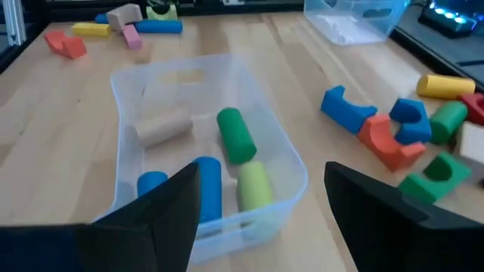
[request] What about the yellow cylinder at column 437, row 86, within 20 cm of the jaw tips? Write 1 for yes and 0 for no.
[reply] 0
